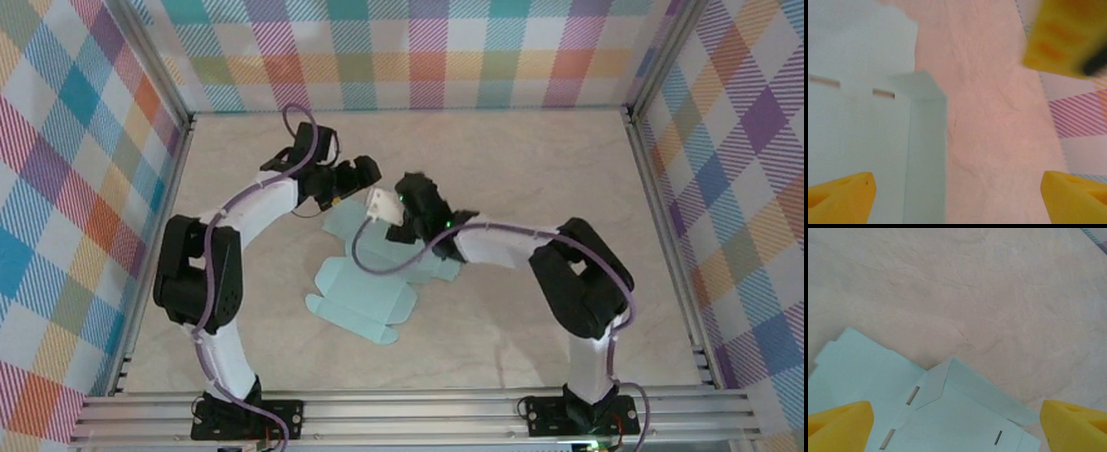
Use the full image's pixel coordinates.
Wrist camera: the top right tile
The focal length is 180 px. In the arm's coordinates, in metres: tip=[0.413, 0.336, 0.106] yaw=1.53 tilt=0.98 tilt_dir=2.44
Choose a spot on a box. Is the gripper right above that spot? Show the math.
Box: at (855, 130)
Going straight down, the gripper lands at: (888, 173)
Error right in the picture ≈ -0.030 m
Error up in the picture ≈ 0.034 m
Picture right, in the arm's axes = (cos(yaw), sin(yaw)) = (cos(1.53), sin(1.53)) = (0.041, 0.999)
Picture up, in the arm's axes = (-sin(yaw), cos(yaw)) = (-0.999, 0.041)
Move = error right * picture right + error up * picture up = -0.030 * (0.041, 0.999) + 0.034 * (-0.999, 0.041) = (-0.035, -0.029) m
Goal = tip + move = (0.413, 0.336) + (-0.035, -0.029) = (0.378, 0.307) m
Length of the move = sqrt((-0.035)^2 + (-0.029)^2) = 0.045 m
Lined up (within 0.02 m)? 0.045 >= 0.02, so no
